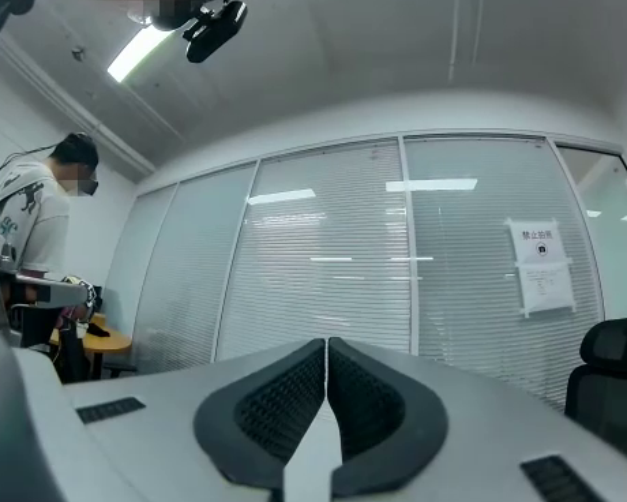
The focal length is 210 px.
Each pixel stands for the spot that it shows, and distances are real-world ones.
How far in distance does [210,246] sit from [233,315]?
0.564m

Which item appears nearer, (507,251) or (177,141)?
(507,251)

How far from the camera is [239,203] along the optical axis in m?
1.480

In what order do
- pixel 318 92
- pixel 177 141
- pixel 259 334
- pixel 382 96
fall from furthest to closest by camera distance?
pixel 177 141
pixel 318 92
pixel 382 96
pixel 259 334

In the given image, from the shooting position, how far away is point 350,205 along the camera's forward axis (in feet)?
3.740

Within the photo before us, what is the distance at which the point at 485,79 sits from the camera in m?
1.095

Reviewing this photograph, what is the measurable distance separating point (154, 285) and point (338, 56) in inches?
108.61

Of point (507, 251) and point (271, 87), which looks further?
point (271, 87)

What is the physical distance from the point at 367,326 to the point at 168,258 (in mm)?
1659

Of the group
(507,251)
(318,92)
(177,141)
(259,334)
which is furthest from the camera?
(177,141)

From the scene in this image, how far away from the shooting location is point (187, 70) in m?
1.806

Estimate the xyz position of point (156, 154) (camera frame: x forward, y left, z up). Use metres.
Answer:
(2.626, 2.472, 1.458)

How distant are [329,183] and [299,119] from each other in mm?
837

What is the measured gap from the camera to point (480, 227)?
0.841 m

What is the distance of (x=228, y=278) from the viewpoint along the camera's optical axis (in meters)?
1.269

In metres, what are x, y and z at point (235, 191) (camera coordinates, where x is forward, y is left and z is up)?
(1.548, 0.622, 0.463)

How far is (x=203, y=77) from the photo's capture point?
75.13 inches

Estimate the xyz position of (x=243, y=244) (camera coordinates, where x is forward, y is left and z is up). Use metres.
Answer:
(1.323, 0.460, 0.038)

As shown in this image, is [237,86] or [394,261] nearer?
[394,261]

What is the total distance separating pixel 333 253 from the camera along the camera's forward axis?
1.081 metres

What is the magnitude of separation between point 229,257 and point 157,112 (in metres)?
2.235

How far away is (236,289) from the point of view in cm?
122.4

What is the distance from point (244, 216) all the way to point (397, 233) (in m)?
1.012
